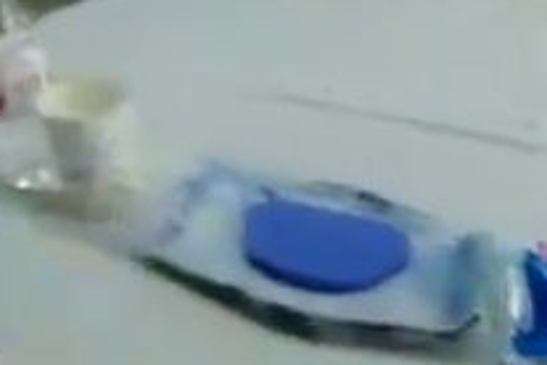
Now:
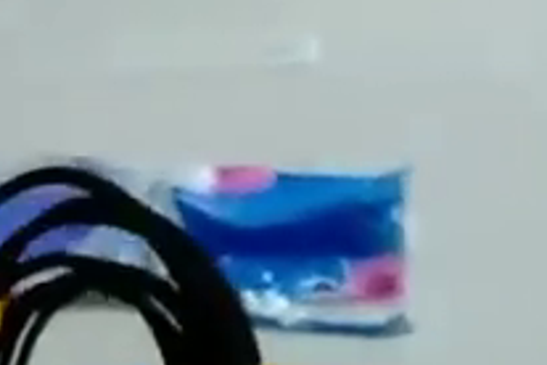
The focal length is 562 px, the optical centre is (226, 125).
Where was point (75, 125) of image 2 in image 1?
[330, 144]
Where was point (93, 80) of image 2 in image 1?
[333, 99]
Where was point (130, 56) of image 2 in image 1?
[370, 86]
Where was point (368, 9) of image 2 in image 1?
out of view
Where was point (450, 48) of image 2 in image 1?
out of view
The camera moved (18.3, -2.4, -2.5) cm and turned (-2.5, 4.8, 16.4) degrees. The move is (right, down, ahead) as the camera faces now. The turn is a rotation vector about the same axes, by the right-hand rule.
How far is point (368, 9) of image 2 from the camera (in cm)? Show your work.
Same point in image 1: out of view, so can't triangulate
Estimated depth ≈ 53.9 cm
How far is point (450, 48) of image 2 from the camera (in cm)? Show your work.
Same point in image 1: out of view, so can't triangulate
Estimated depth ≈ 43.7 cm
